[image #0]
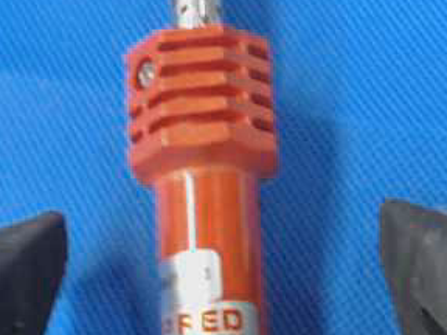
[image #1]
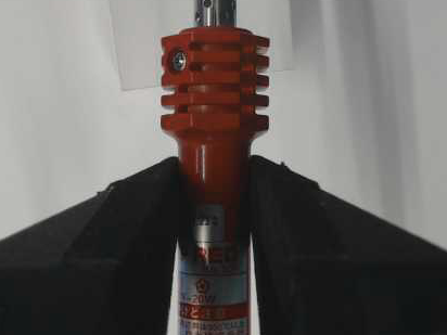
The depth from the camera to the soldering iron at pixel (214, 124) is 15.2 cm.
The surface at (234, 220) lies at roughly 15.5 cm from the camera.
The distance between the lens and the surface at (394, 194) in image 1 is 25.8 cm.
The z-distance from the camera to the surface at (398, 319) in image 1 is 7.6 cm.
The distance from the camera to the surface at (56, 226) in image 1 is 10.3 cm.
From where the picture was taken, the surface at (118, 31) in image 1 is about 22.4 cm away.
